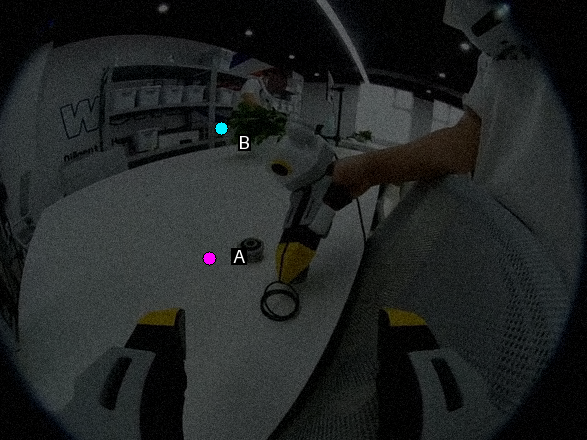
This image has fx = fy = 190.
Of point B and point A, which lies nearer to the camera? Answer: point A
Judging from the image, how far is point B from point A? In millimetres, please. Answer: roughly 2688 millimetres
